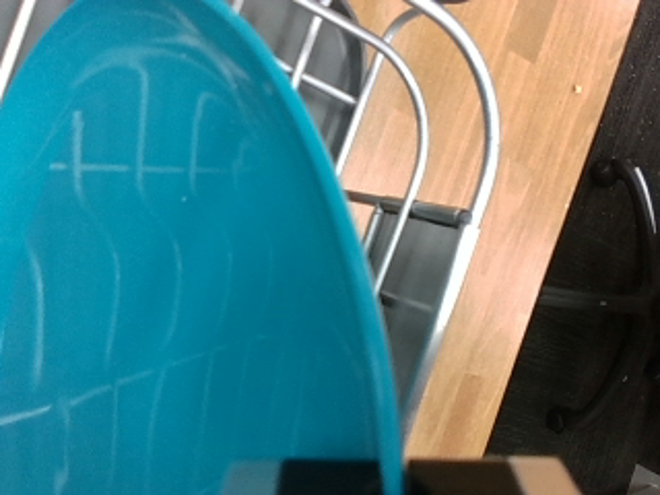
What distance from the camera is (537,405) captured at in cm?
155.3

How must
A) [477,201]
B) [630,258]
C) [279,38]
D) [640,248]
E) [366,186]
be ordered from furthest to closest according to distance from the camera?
[630,258] → [640,248] → [366,186] → [279,38] → [477,201]

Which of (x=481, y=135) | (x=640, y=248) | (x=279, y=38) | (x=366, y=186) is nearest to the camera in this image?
(x=279, y=38)

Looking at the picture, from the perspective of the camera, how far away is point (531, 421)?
61.16 inches

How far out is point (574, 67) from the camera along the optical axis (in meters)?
0.38

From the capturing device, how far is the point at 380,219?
25.9 cm

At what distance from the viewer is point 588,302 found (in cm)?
138.7

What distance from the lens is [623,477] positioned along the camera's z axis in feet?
5.85

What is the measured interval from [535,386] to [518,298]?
4.061ft

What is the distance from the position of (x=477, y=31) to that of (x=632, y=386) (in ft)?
5.34

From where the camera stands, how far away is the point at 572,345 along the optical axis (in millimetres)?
1571

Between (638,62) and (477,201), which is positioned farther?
(638,62)

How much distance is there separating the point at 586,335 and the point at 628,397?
0.905 feet

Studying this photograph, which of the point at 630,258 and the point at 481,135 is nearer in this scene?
the point at 481,135

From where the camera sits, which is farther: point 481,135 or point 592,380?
point 592,380

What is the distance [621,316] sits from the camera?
1635 mm

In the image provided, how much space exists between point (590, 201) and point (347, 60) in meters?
1.34

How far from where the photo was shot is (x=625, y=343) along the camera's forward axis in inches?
58.77

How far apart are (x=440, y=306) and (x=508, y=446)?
1.45 m

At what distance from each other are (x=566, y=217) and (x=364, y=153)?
4.081 feet

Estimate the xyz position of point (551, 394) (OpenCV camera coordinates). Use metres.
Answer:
(0.522, 0.368, 1.570)

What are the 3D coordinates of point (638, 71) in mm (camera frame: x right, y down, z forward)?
(697, -411, 1489)

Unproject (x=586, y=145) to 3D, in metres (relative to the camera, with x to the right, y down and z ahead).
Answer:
(0.154, -0.063, 0.396)
